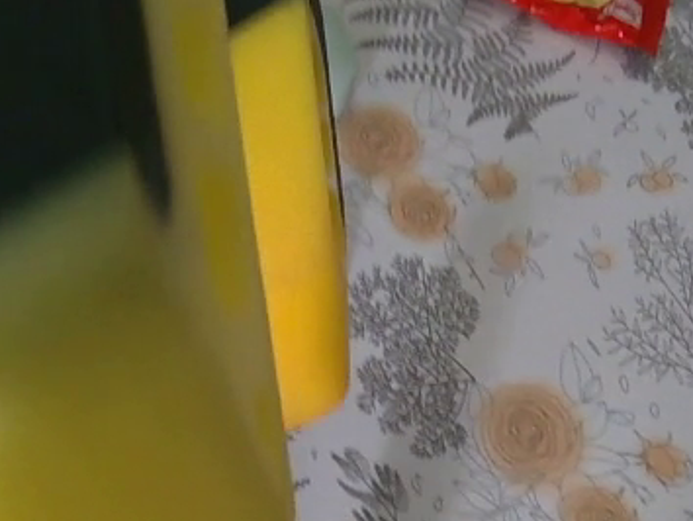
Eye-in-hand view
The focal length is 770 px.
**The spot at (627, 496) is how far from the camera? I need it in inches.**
11.2

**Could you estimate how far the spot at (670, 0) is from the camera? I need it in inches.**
16.6

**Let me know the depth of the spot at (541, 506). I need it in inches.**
11.0

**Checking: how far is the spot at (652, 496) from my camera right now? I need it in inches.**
11.2

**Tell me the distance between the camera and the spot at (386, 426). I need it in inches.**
11.4

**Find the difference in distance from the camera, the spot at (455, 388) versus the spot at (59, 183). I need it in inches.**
10.2

